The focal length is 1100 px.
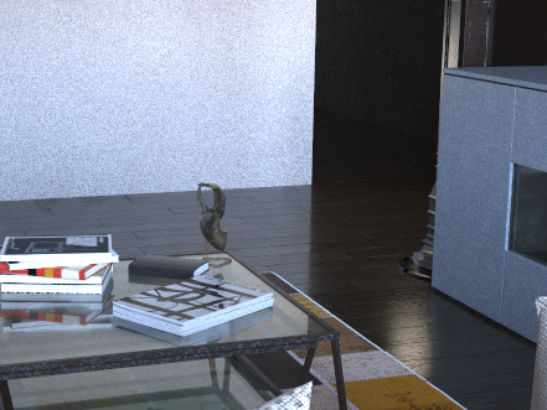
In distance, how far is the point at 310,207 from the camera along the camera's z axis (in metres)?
5.65

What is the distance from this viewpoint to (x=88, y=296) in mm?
2614

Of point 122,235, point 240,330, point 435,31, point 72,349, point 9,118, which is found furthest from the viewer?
point 435,31

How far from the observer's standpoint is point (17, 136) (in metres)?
5.64

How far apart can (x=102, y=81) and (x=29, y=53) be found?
403 mm

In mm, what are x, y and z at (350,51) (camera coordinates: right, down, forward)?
(643, -1289, 9280)

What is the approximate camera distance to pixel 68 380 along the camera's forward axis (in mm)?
2645

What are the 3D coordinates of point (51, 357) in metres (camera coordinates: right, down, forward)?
(-0.45, 0.31, 2.19)

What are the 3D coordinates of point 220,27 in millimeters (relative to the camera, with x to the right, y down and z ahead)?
(-287, -949, 5905)

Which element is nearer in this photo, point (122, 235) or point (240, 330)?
point (240, 330)

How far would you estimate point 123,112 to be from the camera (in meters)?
5.81

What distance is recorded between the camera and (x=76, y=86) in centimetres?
570

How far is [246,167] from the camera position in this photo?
6120 mm

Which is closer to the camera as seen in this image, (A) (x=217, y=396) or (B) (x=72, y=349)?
(B) (x=72, y=349)

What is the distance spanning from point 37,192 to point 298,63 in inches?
62.6

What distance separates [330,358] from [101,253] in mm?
1024

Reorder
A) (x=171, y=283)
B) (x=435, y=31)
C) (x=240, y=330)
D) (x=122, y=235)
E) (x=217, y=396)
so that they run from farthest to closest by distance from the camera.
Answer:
(x=435, y=31) → (x=122, y=235) → (x=171, y=283) → (x=217, y=396) → (x=240, y=330)

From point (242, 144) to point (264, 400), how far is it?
3623 mm

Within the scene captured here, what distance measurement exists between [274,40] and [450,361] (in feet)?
9.85

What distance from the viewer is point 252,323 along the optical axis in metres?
2.43

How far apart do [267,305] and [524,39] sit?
477 centimetres

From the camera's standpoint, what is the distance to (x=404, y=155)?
736 centimetres

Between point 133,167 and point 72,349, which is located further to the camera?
point 133,167
